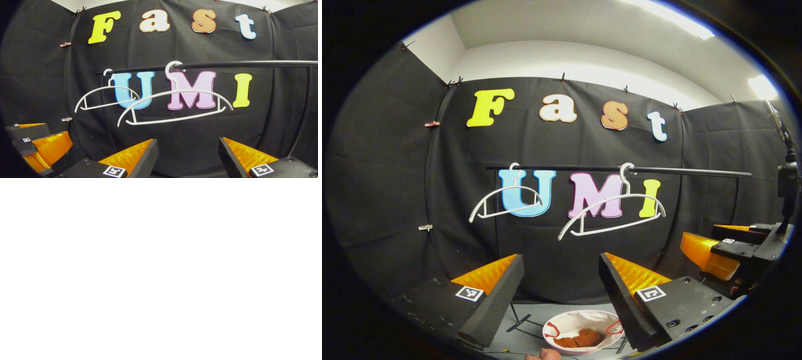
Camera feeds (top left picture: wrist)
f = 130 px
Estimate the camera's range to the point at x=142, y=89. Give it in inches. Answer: It's about 36.4 inches away.
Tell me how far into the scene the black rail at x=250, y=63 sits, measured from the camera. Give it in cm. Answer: 23.4 centimetres or so.
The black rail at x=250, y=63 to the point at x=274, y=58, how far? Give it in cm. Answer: I'd say 107.0 centimetres.
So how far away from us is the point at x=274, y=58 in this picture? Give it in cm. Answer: Maybe 81.4 centimetres.
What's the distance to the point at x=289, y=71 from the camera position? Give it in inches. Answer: Approximately 25.3 inches.
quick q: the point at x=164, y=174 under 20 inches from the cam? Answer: No.
